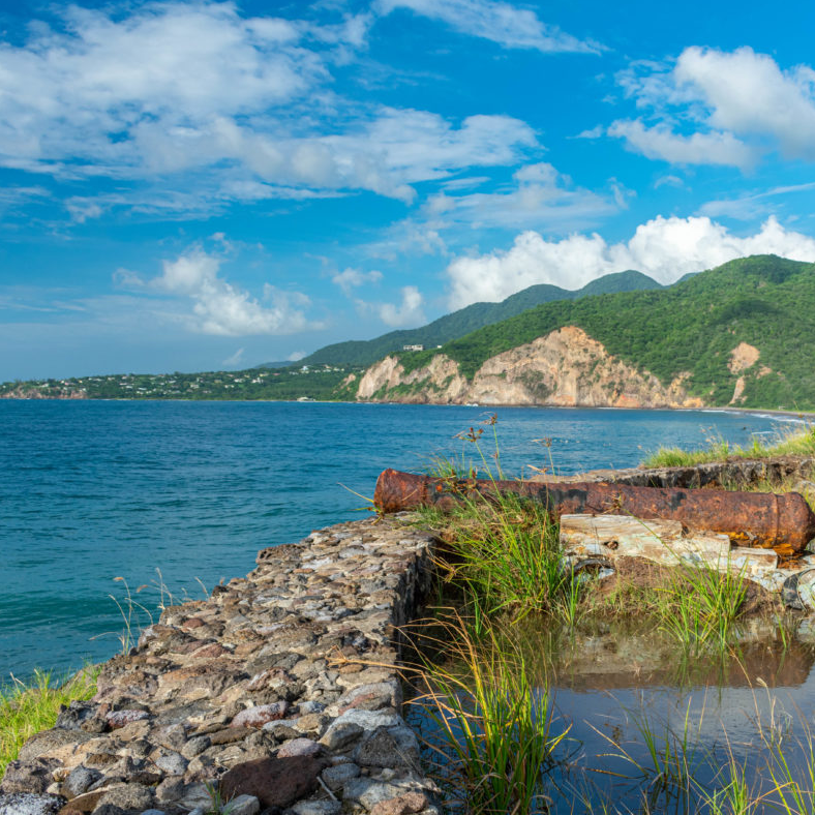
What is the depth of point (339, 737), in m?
2.40
